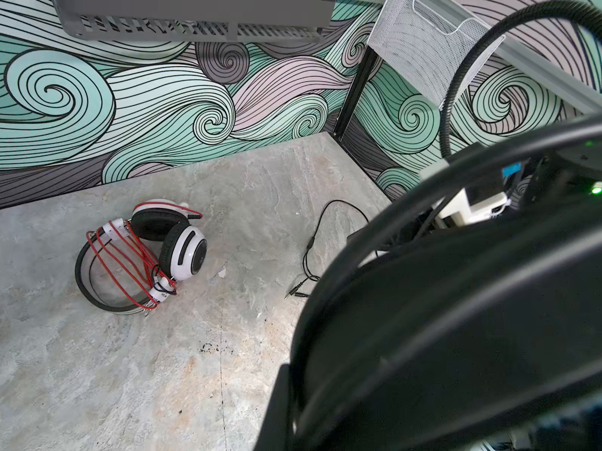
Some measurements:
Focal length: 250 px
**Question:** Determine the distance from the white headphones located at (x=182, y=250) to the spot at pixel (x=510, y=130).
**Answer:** 746 millimeters

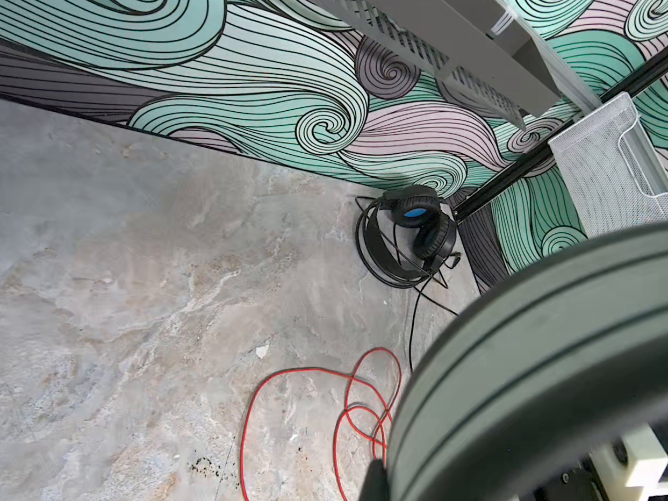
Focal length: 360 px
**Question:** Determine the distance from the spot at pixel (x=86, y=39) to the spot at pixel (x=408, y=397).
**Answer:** 564 millimeters

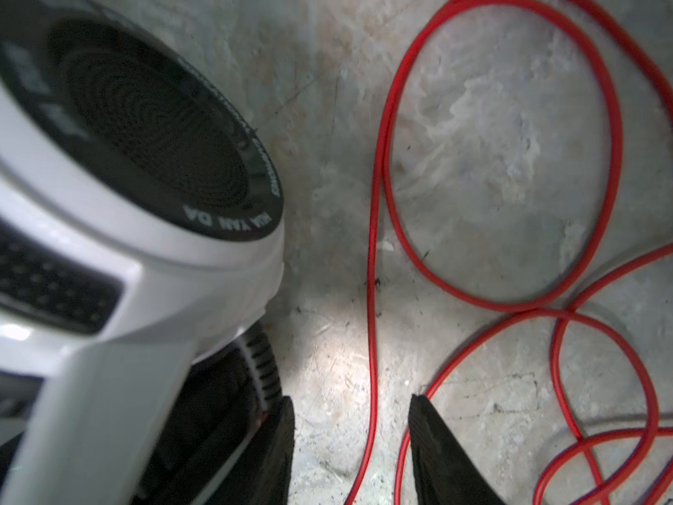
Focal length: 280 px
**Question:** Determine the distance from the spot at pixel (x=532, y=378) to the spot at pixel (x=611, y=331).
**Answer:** 37 millimeters

